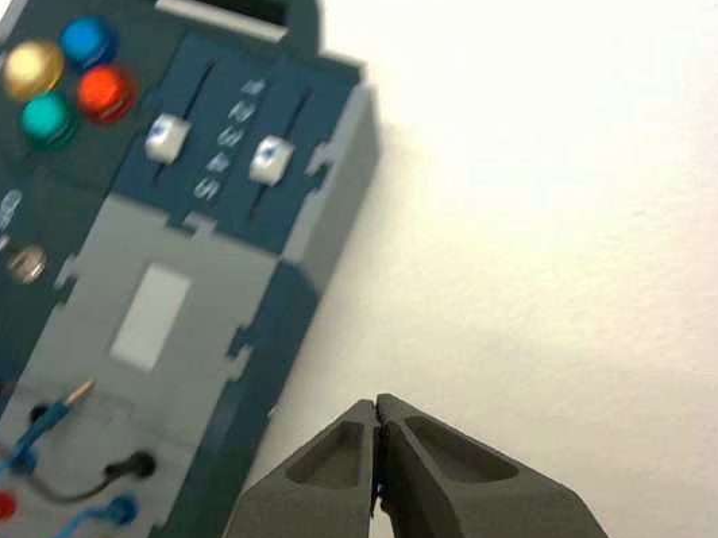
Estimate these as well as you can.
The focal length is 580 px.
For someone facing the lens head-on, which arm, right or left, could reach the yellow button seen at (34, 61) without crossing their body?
right

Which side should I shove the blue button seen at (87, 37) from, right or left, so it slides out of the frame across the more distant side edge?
left

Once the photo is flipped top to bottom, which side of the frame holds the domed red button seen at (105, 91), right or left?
left

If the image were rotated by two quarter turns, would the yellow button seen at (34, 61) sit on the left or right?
right

